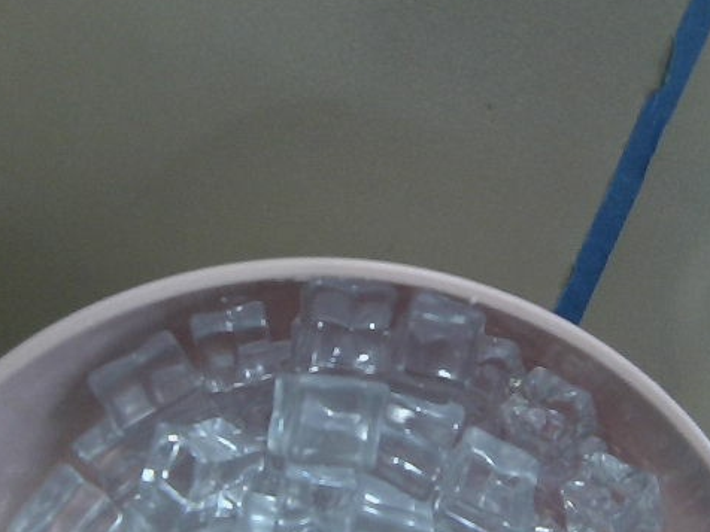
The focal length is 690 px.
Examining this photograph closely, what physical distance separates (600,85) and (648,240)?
0.05 metres

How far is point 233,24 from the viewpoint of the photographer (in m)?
0.22

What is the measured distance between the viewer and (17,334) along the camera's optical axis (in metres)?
0.23

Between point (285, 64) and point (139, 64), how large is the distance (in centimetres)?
4.5

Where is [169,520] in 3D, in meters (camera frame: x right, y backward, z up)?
(-0.050, -0.190, -0.069)

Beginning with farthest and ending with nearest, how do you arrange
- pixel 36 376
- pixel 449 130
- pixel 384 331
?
pixel 449 130 > pixel 384 331 > pixel 36 376

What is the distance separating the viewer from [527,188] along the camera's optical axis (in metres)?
0.22

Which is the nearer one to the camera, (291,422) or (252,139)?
(291,422)

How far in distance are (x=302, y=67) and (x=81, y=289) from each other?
0.336 feet

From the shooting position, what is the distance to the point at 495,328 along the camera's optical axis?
0.17m

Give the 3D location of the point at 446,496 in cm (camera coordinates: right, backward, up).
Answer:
(2.4, -18.2, -6.1)

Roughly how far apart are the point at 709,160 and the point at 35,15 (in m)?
0.22

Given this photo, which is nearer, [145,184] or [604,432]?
[604,432]

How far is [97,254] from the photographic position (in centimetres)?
23.0

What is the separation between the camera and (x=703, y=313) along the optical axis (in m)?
0.23

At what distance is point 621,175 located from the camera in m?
0.22

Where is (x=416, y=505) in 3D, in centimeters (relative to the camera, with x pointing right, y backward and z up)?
(1.6, -18.0, -6.3)

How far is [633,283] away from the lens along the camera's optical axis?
228 mm

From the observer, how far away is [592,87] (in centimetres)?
21.7

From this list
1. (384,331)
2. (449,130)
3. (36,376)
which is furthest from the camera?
(449,130)

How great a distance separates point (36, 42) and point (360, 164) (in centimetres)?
10.6

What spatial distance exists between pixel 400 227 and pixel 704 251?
0.336 feet

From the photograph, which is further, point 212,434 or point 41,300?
point 41,300
